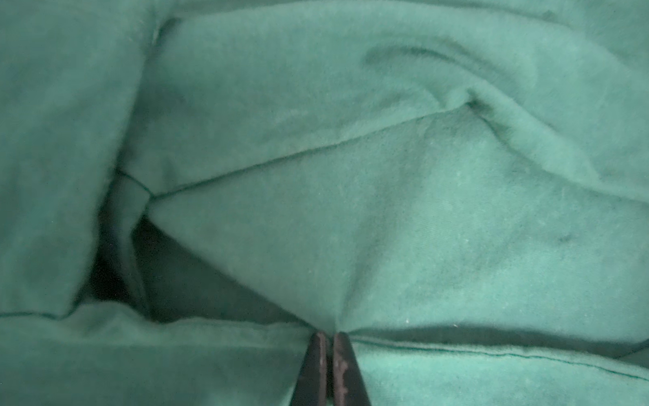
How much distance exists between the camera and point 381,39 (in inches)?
3.82

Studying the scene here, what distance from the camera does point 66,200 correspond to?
8.2 centimetres

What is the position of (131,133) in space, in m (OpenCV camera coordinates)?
(-0.063, -0.021, 0.090)

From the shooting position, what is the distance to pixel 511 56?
10.4 cm

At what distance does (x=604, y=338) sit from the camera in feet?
0.460

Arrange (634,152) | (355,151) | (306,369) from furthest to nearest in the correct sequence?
(634,152) → (355,151) → (306,369)

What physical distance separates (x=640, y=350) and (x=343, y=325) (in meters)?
0.166

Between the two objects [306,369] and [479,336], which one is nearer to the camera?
[306,369]

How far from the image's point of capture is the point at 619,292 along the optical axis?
0.450 feet

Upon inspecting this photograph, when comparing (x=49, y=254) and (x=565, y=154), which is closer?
(x=49, y=254)

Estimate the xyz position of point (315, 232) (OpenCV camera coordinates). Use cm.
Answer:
(-0.3, 1.0, 10.7)

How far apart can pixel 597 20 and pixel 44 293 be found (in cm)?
23.2

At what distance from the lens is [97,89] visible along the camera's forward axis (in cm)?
8.1

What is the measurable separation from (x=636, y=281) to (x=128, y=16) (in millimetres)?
243

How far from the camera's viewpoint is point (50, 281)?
0.279ft

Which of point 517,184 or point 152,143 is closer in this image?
point 152,143

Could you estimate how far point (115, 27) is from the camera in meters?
0.081

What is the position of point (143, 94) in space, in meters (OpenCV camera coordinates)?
(-0.059, -0.033, 0.090)

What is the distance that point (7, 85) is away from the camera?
0.078 metres

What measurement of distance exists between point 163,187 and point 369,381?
0.107m

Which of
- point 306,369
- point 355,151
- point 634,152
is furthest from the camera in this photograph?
point 634,152

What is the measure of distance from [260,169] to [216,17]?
49 millimetres

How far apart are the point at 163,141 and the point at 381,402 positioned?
0.128 m
